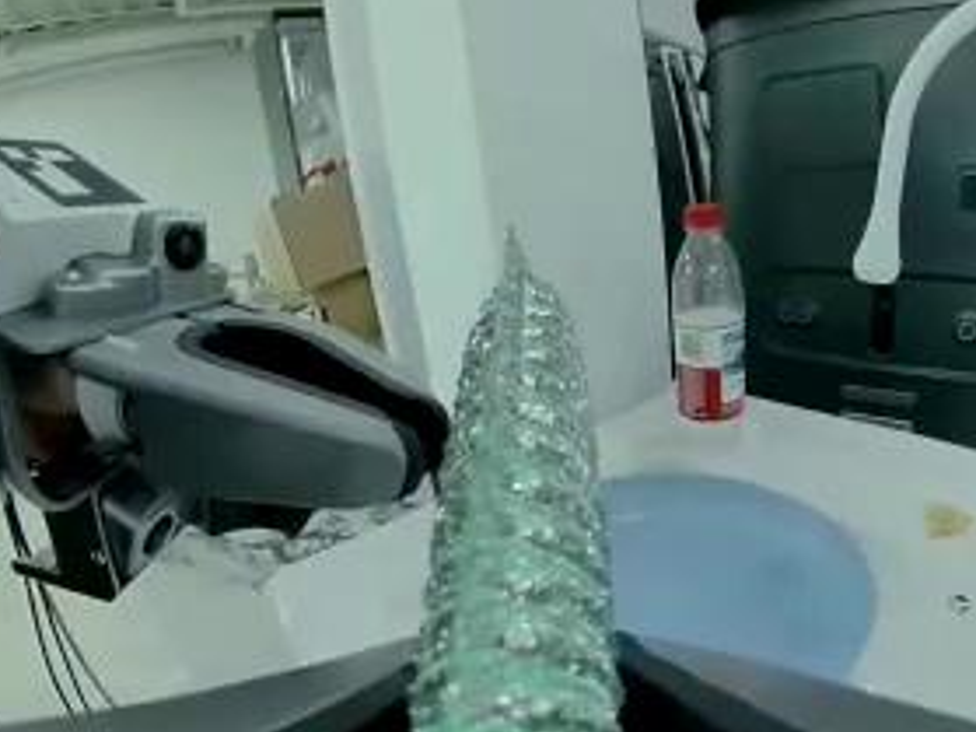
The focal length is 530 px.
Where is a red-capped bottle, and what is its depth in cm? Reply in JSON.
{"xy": [708, 320], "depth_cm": 44.8}
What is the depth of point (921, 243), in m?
0.550
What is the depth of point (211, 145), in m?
3.063
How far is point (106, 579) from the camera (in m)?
0.146
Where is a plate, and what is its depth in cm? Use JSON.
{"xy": [743, 572], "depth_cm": 36.2}
